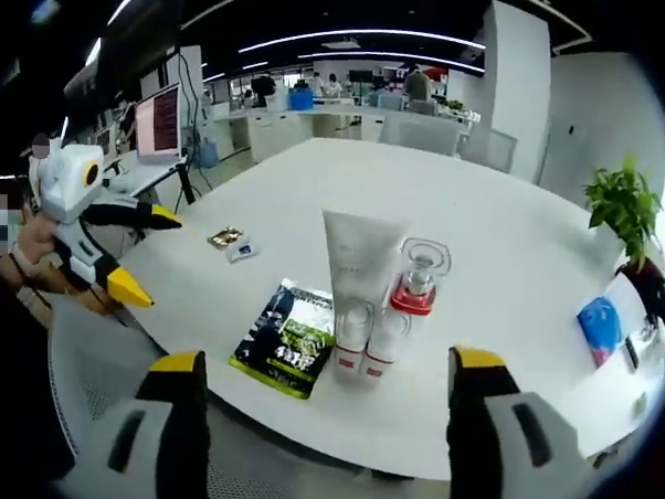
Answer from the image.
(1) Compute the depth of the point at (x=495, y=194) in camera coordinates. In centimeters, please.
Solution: 64.1 cm
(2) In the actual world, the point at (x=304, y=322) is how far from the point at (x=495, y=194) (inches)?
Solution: 29.4 in
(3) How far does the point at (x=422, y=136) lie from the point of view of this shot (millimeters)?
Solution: 1042 mm
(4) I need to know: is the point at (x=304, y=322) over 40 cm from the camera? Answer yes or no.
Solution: no
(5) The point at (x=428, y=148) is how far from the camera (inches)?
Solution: 40.8 in
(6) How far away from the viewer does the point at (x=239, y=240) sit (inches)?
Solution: 17.8 in
